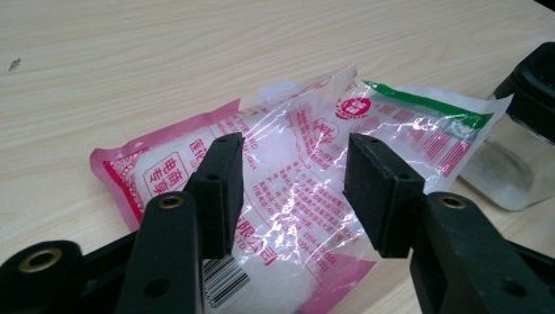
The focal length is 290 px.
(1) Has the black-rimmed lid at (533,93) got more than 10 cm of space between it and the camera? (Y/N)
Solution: Y.
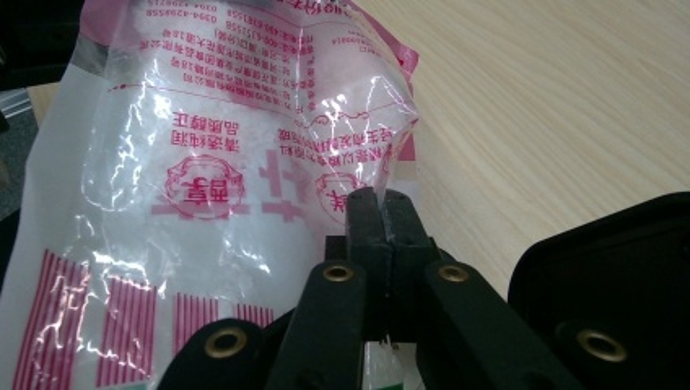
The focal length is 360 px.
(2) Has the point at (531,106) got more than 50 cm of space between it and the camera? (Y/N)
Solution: N.
